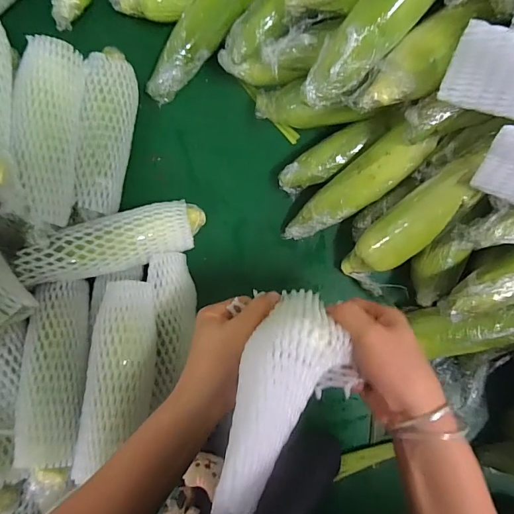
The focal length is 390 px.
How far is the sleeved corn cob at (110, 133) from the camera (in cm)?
48.8
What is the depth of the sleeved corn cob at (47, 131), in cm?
43.7
